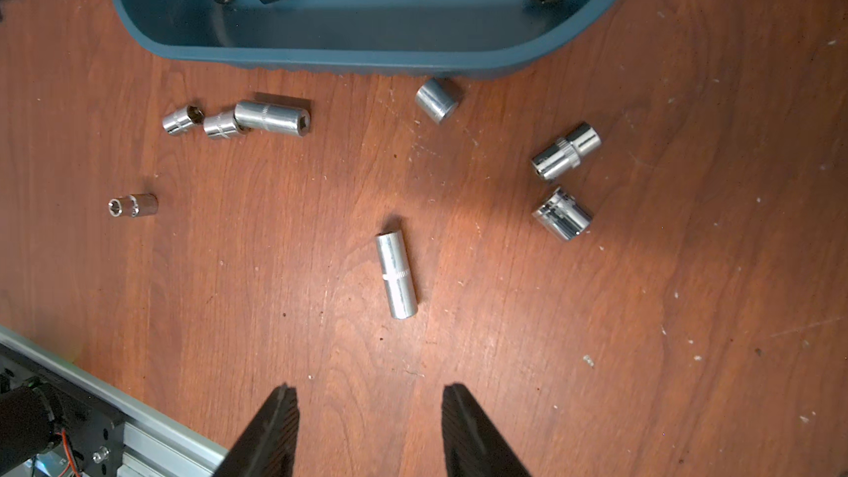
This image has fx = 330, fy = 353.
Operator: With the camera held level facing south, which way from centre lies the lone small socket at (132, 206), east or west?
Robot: East
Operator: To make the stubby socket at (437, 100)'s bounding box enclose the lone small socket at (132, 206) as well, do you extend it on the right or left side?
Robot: Left
